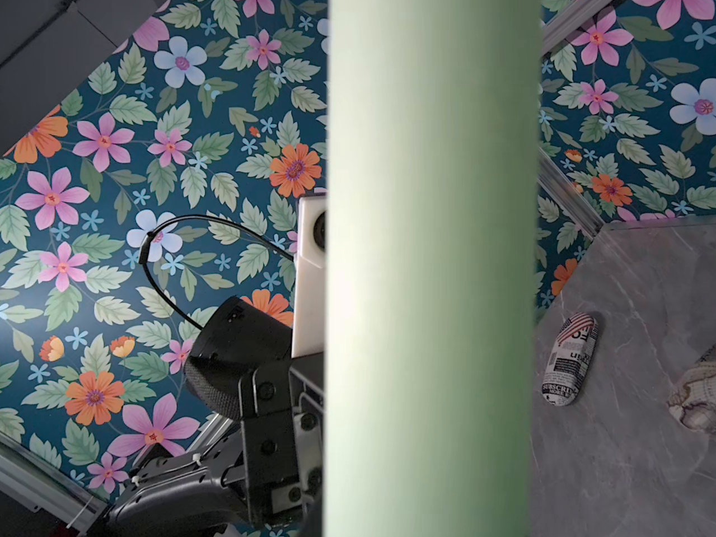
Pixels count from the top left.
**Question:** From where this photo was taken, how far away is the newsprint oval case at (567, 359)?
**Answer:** 59.6 cm

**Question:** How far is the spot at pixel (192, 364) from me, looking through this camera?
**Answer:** 25.3 cm

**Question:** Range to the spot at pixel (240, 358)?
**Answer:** 24.9 cm

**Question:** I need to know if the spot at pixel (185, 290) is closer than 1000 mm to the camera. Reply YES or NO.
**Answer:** YES

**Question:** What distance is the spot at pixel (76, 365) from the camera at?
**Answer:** 72.4 cm

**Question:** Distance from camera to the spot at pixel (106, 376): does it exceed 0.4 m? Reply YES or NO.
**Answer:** YES

